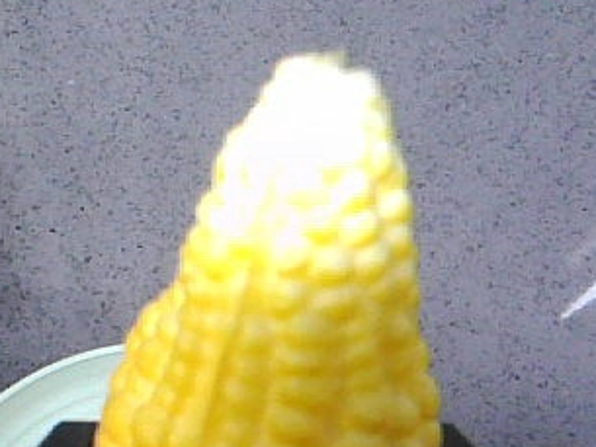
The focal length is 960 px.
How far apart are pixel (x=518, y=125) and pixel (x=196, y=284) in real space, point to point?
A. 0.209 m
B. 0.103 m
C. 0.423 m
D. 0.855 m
C.
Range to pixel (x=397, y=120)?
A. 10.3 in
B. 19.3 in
B.
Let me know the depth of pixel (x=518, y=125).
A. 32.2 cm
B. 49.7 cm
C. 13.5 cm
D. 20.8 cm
B.
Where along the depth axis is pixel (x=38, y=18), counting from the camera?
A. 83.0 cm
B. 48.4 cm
B.
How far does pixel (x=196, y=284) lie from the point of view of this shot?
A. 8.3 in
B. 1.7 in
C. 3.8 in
C.
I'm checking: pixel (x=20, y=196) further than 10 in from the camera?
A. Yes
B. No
A.
